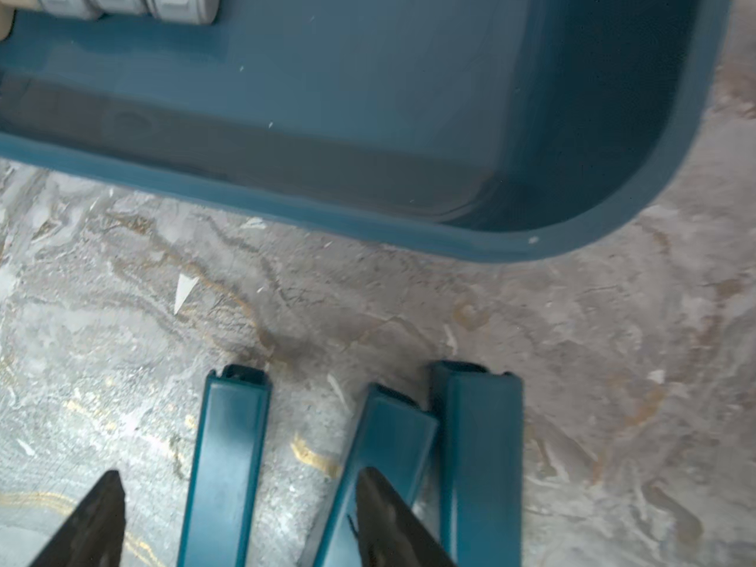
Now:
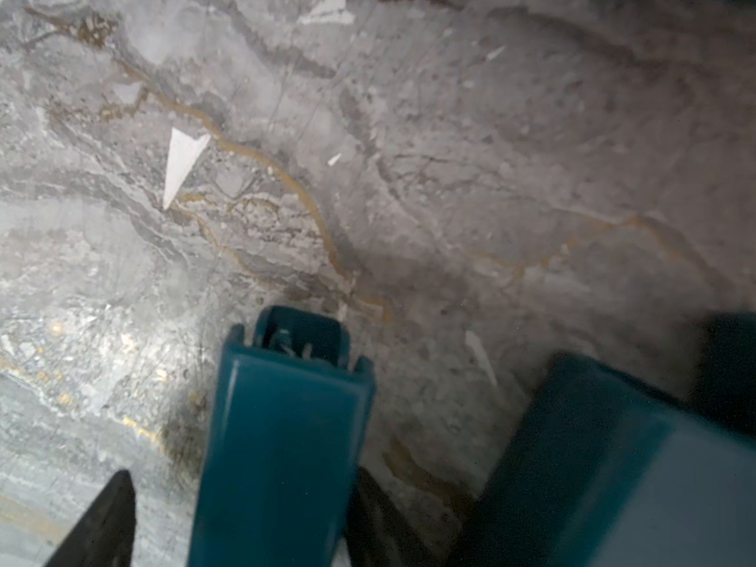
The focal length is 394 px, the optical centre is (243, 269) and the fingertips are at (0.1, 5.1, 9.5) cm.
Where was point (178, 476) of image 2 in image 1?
[178, 470]
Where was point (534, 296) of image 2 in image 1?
[355, 355]
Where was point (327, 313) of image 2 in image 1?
[259, 367]
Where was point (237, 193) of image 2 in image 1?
[212, 306]
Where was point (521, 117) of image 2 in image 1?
[341, 272]
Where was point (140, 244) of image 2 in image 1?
[160, 333]
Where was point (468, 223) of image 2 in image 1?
[323, 320]
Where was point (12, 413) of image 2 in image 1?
[76, 437]
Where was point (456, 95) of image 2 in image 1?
[312, 262]
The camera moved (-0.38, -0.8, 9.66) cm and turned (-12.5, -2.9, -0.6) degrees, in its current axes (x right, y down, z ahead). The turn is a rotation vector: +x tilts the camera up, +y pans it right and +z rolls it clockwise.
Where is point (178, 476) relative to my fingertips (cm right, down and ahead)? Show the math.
Same point in image 1: (178, 470)
Lens distortion: small, but non-square pixels can throw off triangulation
Depth by eye ≈ 11.3 cm
Right of the camera ≈ -1.9 cm
Down from the camera ≈ 5.6 cm
From the fingertips = (right, down, depth) − fingertips = (-1.9, 5.6, 11.3) − (0.1, 5.1, 9.5) = (-2.0, 0.5, 1.8) cm
Would the fingertips close on that exact spot? maybe
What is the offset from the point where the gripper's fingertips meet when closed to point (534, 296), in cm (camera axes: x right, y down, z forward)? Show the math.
Same point in image 1: (355, 355)
Lens distortion: small
With the camera's turn undone = (355, 355) rotated by (12.5, 2.9, 0.6) degrees = (374, 270)
Parallax in x = 374 − 534 = -160 px
Pixels from centre = 374 − 243 = 131 px
Depth = (focal length × move right − pixels from centre × move ahead) / parallax = (394 × (-0.38) − 131 × 9.66) / (-160) = (-149.72 − 1265.46) / (-160) = -1415.18 / (-160) = 8.8 cm
Right of the camera = (x − centre x) × depth / focal length = (534 − 243) × 8.8 / 394 = 6.5 cm
Down from the camera = (y − centre y) × depth / focal length = (296 − 269) × 8.8 / 394 = 0.6 cm
From the fingertips = (right, down, depth) − fingertips = (6.5, 0.6, 8.8) − (0.1, 5.1, 9.5) = (6.4, -4.5, -0.7) cm
Would the fingertips close on that exact spot? no
